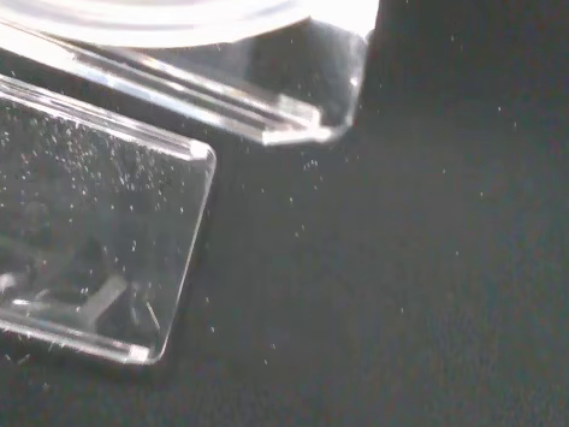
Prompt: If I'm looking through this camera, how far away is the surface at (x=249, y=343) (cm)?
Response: Roughly 30.2 cm.

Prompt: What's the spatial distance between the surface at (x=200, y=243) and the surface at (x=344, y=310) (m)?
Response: About 0.069 m, straight-line.

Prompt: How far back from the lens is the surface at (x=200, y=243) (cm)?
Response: The depth is 31.1 cm.

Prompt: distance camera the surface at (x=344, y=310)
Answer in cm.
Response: Approximately 32.1 cm.

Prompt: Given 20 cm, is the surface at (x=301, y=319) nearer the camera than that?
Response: no

